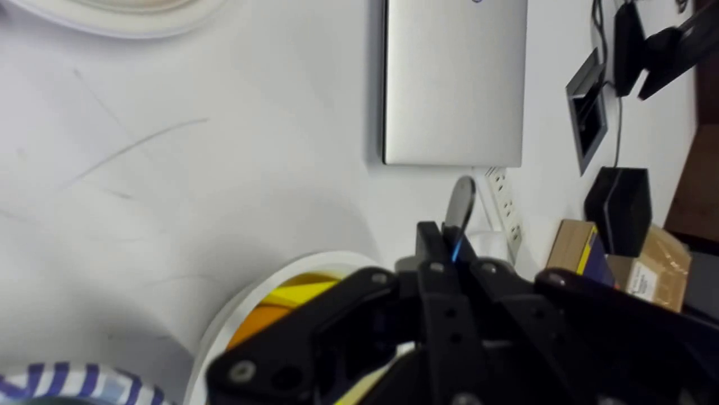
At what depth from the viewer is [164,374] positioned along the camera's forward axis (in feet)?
0.761

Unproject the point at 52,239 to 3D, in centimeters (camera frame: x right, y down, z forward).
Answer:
(-14.4, 1.7, 19.1)

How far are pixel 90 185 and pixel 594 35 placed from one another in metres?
0.770

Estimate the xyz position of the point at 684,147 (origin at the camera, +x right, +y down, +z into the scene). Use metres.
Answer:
(1.105, -0.192, 1.418)

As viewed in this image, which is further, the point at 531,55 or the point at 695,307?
the point at 695,307

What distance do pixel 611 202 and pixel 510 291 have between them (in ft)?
2.347

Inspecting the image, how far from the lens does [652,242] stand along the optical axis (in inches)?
32.91

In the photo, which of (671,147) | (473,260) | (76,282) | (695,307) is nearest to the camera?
(473,260)

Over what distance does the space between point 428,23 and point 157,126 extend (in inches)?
9.39

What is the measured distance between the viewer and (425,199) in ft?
1.290

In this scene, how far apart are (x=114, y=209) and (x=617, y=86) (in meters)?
0.890

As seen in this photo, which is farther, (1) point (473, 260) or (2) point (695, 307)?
(2) point (695, 307)

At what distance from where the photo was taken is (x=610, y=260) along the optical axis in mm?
800

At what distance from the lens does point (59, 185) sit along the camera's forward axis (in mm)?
191

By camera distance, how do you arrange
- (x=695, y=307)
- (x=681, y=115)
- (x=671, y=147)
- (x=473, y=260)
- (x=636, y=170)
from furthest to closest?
(x=695, y=307), (x=681, y=115), (x=671, y=147), (x=636, y=170), (x=473, y=260)

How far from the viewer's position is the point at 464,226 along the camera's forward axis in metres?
0.156

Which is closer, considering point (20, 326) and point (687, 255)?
point (20, 326)

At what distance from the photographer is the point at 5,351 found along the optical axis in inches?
7.18

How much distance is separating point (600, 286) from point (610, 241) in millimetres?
720

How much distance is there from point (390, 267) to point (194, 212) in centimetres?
18.3

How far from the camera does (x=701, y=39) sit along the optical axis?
0.706 meters

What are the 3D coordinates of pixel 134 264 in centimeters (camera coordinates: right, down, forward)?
(-12.0, 3.2, 21.7)

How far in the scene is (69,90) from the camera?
0.191m
